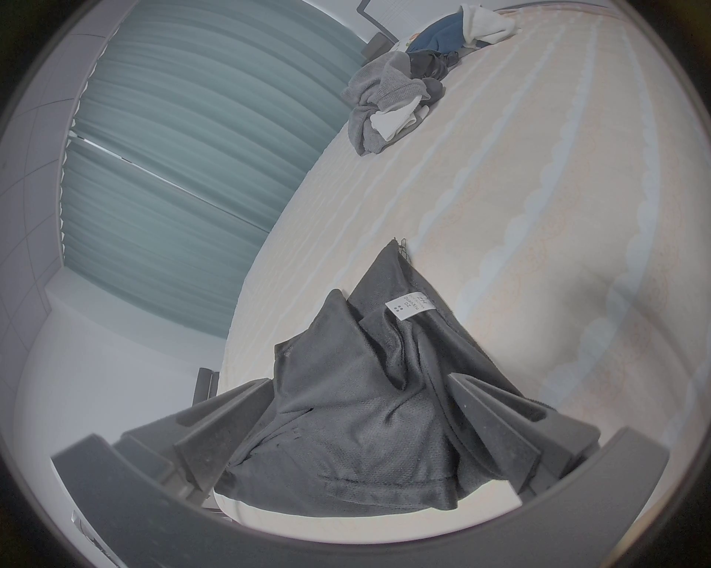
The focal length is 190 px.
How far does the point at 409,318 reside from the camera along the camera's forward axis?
0.123 metres

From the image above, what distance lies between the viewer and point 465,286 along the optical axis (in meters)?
0.121

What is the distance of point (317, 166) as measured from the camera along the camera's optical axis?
35.10 inches

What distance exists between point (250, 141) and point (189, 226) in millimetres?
877

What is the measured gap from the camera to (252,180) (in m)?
1.265

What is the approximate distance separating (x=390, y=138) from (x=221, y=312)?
2368 mm

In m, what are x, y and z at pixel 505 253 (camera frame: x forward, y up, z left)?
(0.106, 0.020, -0.099)

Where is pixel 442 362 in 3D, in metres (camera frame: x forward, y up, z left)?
(0.105, -0.047, -0.053)

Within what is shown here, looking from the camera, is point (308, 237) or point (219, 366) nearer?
point (308, 237)

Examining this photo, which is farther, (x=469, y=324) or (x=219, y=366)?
(x=219, y=366)

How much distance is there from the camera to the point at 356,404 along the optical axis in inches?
4.85

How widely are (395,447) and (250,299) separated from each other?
0.850 m

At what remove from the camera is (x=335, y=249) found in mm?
296

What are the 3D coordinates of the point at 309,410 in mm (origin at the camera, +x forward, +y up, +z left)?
(160, -119, 43)

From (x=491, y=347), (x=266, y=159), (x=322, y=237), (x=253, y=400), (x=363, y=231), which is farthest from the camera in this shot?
(x=266, y=159)

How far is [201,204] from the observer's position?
48.35 inches

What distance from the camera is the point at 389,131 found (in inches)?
10.68

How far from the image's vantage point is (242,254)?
63.44 inches

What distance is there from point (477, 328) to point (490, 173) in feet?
0.434

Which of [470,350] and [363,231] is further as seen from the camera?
[363,231]

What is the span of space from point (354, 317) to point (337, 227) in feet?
0.697

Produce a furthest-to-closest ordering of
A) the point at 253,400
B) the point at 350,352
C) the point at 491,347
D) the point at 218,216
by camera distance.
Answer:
the point at 218,216 → the point at 350,352 → the point at 491,347 → the point at 253,400

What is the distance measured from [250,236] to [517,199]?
5.894 feet
